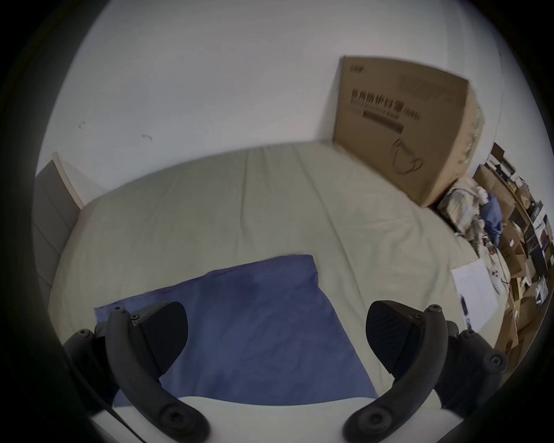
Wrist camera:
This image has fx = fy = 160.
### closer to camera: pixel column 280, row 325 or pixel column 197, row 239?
Pixel column 280, row 325 sits closer.

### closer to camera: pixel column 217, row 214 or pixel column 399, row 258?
Pixel column 399, row 258 sits closer.

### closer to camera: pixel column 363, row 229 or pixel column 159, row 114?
Pixel column 363, row 229 sits closer.

